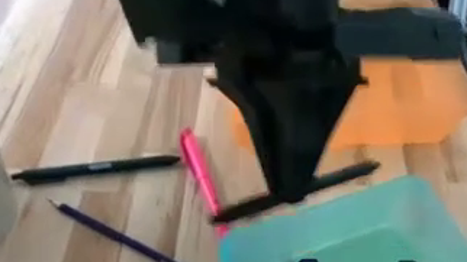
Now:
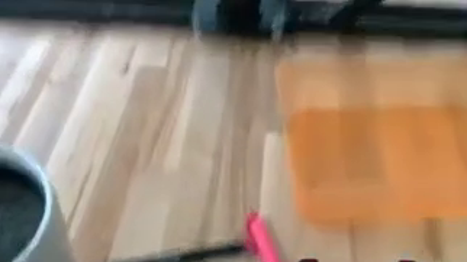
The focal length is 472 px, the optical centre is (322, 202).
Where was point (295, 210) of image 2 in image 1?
[229, 131]
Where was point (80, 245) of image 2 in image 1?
[9, 151]
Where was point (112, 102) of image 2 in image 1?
[49, 15]
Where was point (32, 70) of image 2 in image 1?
out of view
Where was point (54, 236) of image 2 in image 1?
out of view
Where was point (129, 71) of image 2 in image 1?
out of view
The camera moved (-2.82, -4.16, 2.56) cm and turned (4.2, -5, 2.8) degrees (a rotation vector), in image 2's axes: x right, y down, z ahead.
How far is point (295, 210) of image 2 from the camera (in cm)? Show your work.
Same point in image 1: (229, 131)
Lens distortion: small
Corrected for the turn = (229, 131) rotated by (-4.2, 5, -2.8) degrees = (269, 170)
Shift in y = 170 - 210 = -40 px
Pixels from centre = 170 - 202 = -32 px
Depth = (focal length * move down - pixels from centre * move ahead) / shift = (472 * (-4.16) - (-32) * 2.56) / (-40) = (-1963.52 - (-81.92)) / (-40) = -1881.6 / (-40) = 47.0 cm
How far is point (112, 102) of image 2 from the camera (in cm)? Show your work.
Same point in image 1: (49, 15)
Lens distortion: small
Corrected for the turn = (49, 15) rotated by (-4.2, 5, -2.8) degrees = (100, 73)
Shift in y = 73 - 102 = -29 px
Pixels from centre = 73 - 202 = -129 px
Depth = (focal length * move down - pixels from centre * move ahead) / shift = (472 * (-4.16) - (-129) * 2.56) / (-29) = (-1963.52 - (-330.24)) / (-29) = -1633.28 / (-29) = 56.3 cm
